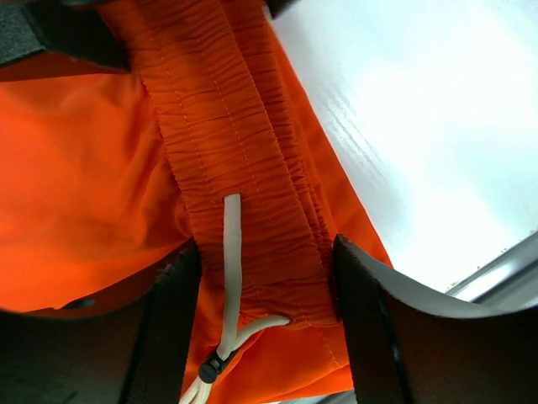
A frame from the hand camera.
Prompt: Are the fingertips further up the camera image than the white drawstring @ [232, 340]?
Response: Yes.

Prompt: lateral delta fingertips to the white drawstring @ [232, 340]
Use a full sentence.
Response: The lateral move that lines the hand up with the white drawstring @ [232, 340] is 1.2 cm to the left.

